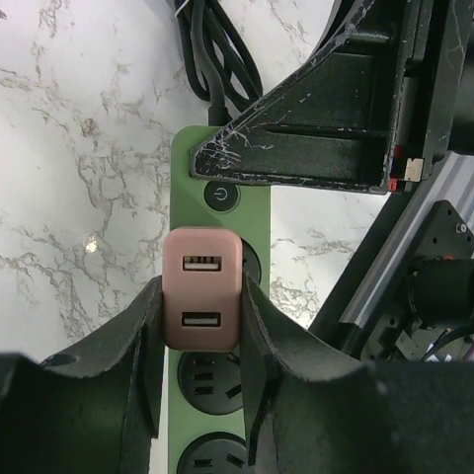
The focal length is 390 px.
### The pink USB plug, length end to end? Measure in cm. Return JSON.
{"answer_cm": 3.9}

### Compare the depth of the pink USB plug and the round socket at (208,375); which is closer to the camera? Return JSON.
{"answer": "pink USB plug"}

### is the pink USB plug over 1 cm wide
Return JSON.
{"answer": true}

